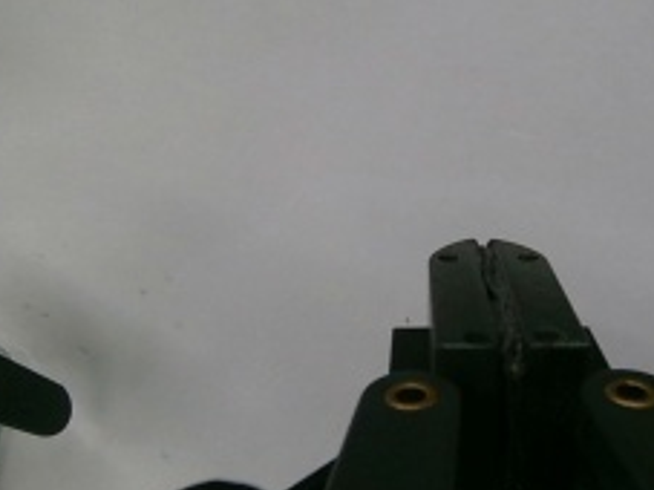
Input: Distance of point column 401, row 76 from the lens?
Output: 10.3 in
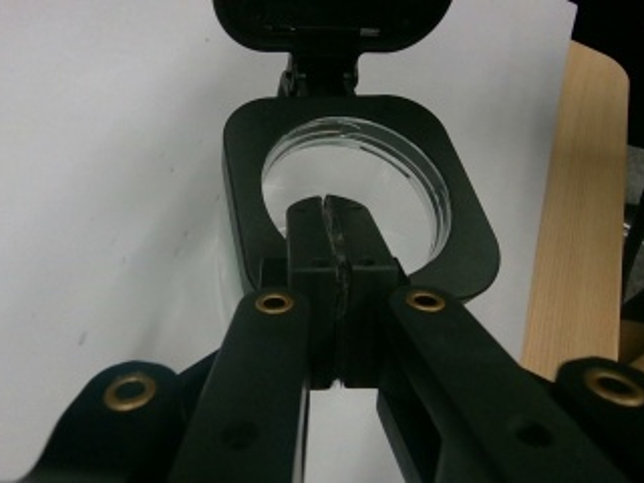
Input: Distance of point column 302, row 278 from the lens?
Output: 3.3 in
